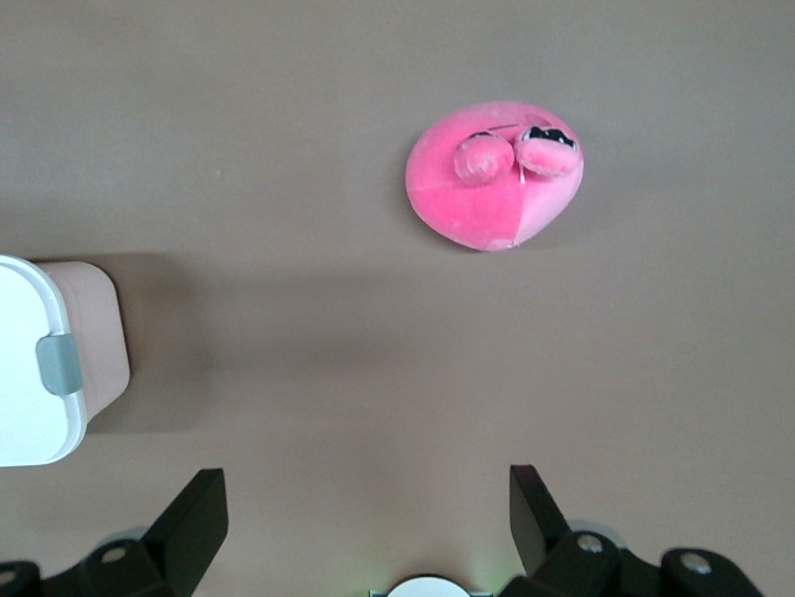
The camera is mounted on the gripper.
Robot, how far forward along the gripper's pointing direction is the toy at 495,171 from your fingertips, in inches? 10.0in
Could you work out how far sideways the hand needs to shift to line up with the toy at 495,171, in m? 0.092m right
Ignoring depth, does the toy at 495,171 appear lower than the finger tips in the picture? no
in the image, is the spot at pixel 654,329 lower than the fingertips no
